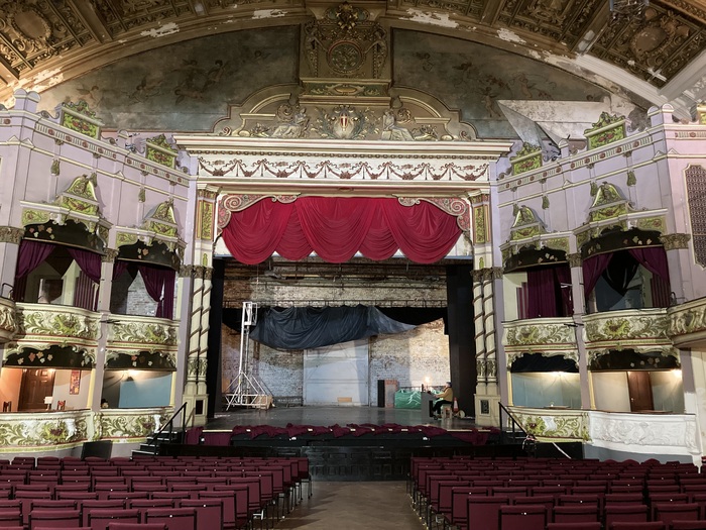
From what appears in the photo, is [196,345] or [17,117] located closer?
[17,117]

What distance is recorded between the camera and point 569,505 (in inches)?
224

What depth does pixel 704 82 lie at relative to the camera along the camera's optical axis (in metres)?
16.5

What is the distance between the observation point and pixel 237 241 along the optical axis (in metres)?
17.7

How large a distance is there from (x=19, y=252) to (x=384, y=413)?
13.4m

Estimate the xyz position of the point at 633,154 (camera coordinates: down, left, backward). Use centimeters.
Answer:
(-288, -736, -1433)

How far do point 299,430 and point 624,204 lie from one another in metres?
10.2

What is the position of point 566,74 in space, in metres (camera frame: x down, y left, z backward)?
(-6.53, -7.31, -18.75)

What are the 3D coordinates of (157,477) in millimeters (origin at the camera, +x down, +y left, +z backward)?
(2918, 2688, -7535)

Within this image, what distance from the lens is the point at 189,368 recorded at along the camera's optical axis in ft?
53.5

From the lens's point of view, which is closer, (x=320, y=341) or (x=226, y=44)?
(x=226, y=44)

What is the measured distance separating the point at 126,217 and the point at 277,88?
6626 mm

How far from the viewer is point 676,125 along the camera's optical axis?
1366 cm

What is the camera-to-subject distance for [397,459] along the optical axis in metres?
12.8

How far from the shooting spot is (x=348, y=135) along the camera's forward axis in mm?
17859

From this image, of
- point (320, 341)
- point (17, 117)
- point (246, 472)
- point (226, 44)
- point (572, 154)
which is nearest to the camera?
point (246, 472)

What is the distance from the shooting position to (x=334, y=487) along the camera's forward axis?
11.7m

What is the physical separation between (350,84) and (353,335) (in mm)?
10764

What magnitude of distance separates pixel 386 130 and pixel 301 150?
114 inches

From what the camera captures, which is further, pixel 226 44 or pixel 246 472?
pixel 226 44

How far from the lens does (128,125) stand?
17641mm

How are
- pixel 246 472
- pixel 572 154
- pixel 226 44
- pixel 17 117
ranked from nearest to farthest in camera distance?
pixel 246 472 → pixel 17 117 → pixel 572 154 → pixel 226 44

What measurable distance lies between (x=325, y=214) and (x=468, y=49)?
7678 mm
